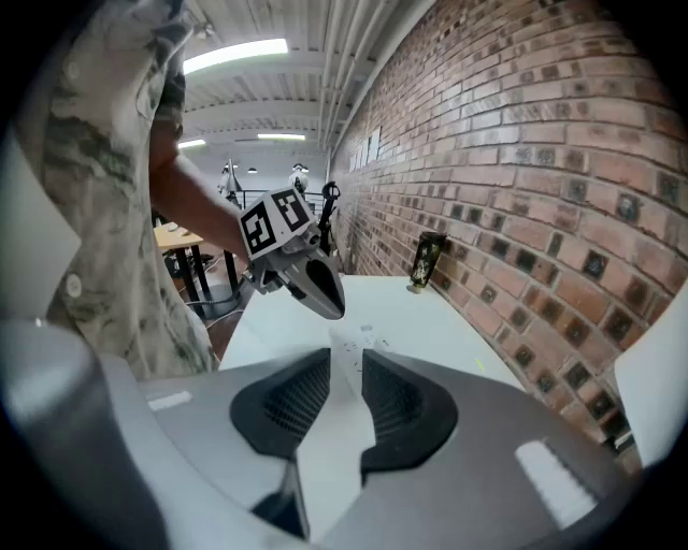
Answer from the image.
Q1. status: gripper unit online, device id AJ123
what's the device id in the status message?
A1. AJ123

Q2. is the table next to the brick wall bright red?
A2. no, it's white

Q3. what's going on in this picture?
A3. a person in a patterned shirt holds a gripper with black-and-white markers over a white table beside a brick wall, seen from another gripper.

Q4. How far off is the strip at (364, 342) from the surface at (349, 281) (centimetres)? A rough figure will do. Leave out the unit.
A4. 24

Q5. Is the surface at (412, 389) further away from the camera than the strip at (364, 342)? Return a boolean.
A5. false

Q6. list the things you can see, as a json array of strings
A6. ["gripper jaws", "gripper with black-and-white markers", "person in a patterned shirt", "white table", "brick wall", "dark patterned object on the table", "ceiling lights", "wooden table"]

